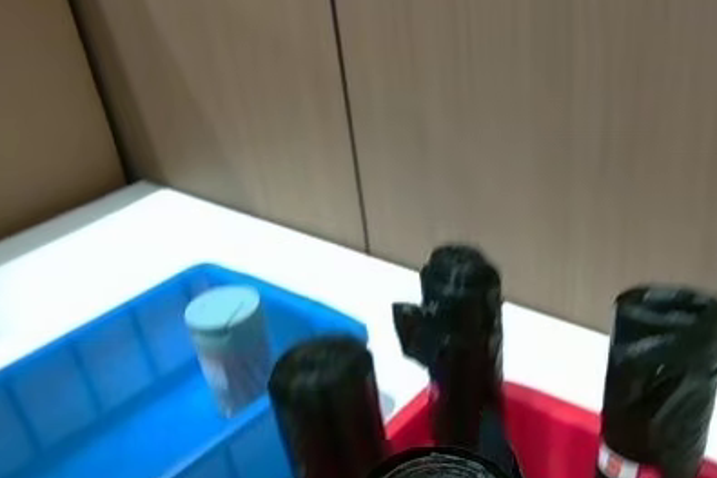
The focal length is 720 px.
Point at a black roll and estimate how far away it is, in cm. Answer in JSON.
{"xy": [322, 386], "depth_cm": 26.6}
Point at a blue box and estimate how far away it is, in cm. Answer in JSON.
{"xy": [80, 475], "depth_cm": 46.4}
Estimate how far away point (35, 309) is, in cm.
64.9
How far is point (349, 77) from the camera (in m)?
0.592
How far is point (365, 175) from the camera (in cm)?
63.7
